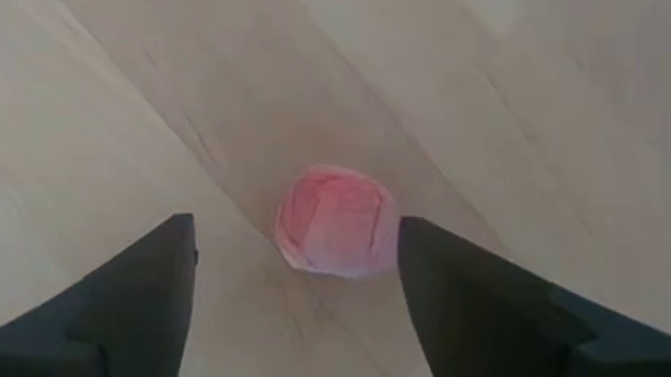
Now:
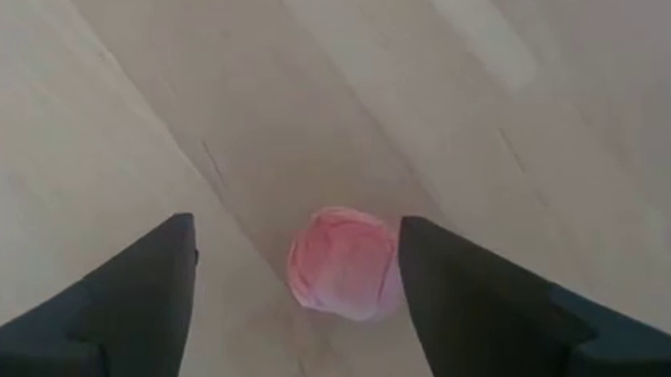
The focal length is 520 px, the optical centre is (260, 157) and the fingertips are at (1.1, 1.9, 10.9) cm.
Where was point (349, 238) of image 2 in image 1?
[337, 194]
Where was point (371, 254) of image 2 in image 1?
[360, 209]
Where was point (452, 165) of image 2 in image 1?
[441, 115]
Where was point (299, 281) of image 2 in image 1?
[288, 242]
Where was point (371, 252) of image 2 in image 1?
[360, 207]
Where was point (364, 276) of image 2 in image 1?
[353, 232]
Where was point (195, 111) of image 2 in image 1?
[178, 85]
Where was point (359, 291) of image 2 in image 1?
[350, 248]
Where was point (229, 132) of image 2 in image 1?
[212, 102]
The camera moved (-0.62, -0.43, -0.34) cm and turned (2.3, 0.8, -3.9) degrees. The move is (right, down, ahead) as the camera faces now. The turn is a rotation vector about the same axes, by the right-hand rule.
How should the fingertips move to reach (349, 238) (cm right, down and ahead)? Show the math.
Match in image 1: (337, 194)
Lens distortion: small
Corrected for the turn = (337, 194) rotated by (-2.3, -0.8, 3.9) degrees = (326, 220)
Parallax in x = 326 - 349 = -23 px
Pixels from centre = 326 - 260 = 66 px
Depth = (focal length * move right - pixels from centre * move ahead) / parallax = (520 * (-0.62) - 66 * (-0.34)) / (-23) = (-322.4 - (-22.44)) / (-23) = -299.96 / (-23) = 13.0 cm
Right of the camera = (x - centre x) * depth / focal length = (349 - 260) * 13.0 / 520 = 2.2 cm
Down from the camera = (y - centre y) * depth / focal length = (238 - 157) * 13.0 / 520 = 2.0 cm
From the fingertips = (right, down, depth) - fingertips = (2.2, 2.0, 13.0) - (1.1, 1.9, 10.9) = (1.1, 0.1, 2.1) cm
If I closed now, would that point be between the fingertips? no
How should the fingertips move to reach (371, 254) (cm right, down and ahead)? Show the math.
Match in image 1: (360, 209)
Lens distortion: small
Corrected for the turn = (360, 209) rotated by (-2.3, -0.8, 3.9) degrees = (348, 236)
Parallax in x = 348 - 371 = -23 px
Pixels from centre = 348 - 260 = 88 px
Depth = (focal length * move right - pixels from centre * move ahead) / parallax = (520 * (-0.62) - 88 * (-0.34)) / (-23) = (-322.4 - (-29.92)) / (-23) = -292.48 / (-23) = 12.7 cm
Right of the camera = (x - centre x) * depth / focal length = (371 - 260) * 12.7 / 520 = 2.7 cm
Down from the camera = (y - centre y) * depth / focal length = (254 - 157) * 12.7 / 520 = 2.4 cm
From the fingertips = (right, down, depth) - fingertips = (2.7, 2.4, 12.7) - (1.1, 1.9, 10.9) = (1.6, 0.5, 1.8) cm
If I closed now, would that point be between the fingertips? maybe
